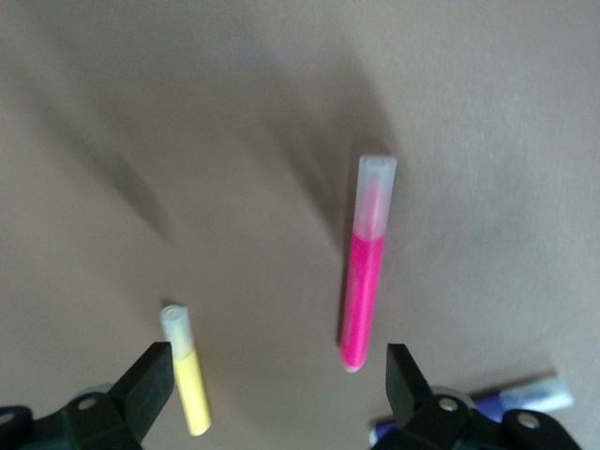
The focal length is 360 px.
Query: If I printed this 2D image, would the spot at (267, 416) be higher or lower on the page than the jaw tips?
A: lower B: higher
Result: A
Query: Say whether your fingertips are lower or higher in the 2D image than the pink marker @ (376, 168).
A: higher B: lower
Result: B
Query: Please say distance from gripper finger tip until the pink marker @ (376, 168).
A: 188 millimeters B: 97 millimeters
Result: B
